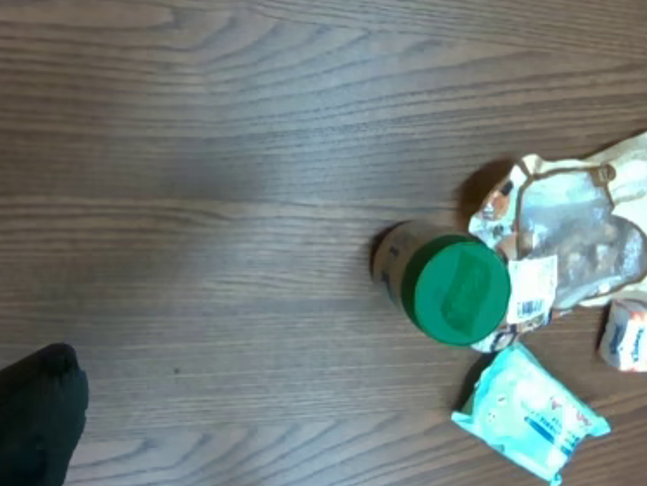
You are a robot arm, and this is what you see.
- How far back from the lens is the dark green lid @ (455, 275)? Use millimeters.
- 338 millimetres
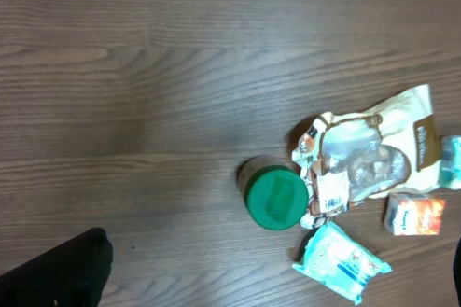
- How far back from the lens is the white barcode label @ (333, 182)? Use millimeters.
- 376 millimetres
